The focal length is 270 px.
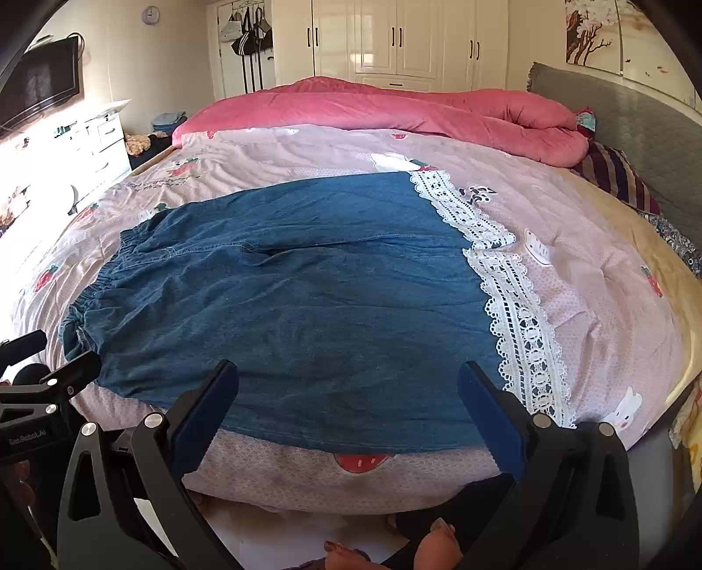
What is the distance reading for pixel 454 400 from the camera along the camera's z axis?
0.161 m

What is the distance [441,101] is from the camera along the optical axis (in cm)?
92.8

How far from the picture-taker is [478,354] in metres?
0.183

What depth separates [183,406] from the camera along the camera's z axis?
2.63 inches

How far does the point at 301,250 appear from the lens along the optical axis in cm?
26.9

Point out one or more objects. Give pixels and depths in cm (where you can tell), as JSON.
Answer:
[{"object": "rolled pink quilt", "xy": [395, 114], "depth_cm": 64.7}, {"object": "white drawer chest", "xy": [105, 140]}, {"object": "bed", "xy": [614, 307]}, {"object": "denim pants", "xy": [285, 307], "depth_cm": 21.5}]

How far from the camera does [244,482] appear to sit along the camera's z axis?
157 millimetres

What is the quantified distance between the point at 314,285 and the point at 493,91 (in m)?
1.193

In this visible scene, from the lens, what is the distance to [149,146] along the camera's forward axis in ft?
4.119

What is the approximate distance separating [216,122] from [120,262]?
2.413 feet

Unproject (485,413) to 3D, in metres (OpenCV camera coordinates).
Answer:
(0.046, 0.042, 0.075)

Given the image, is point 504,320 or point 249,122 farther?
point 249,122

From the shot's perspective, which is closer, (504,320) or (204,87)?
(504,320)

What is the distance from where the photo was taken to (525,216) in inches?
13.29

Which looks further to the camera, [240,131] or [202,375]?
[240,131]

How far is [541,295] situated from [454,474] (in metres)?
0.189

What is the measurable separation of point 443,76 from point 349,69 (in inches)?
37.44

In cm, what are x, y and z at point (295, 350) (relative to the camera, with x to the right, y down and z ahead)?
(-3.8, 4.5, 18.9)
